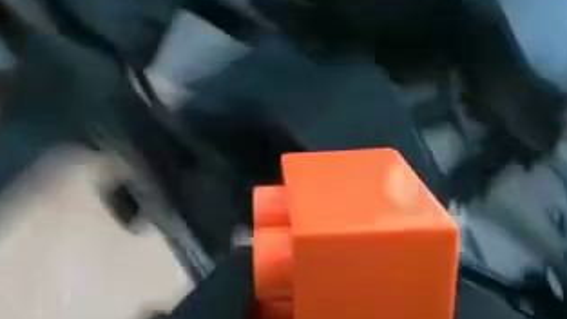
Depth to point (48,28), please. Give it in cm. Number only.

16

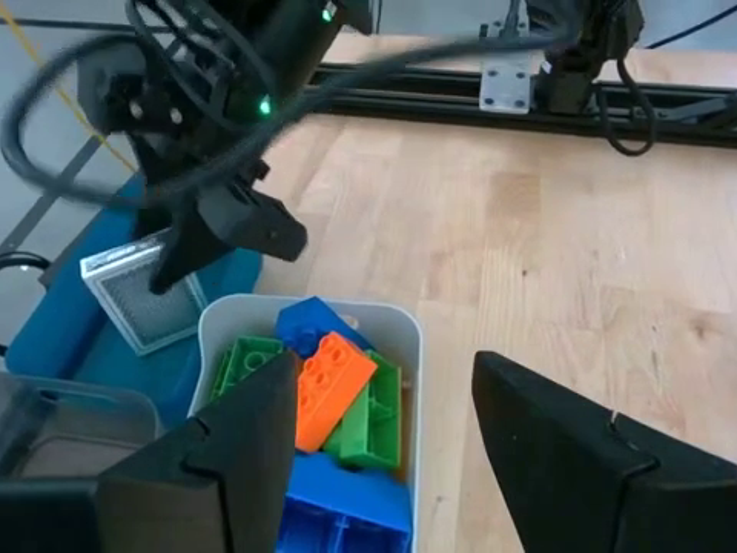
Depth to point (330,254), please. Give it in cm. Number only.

44

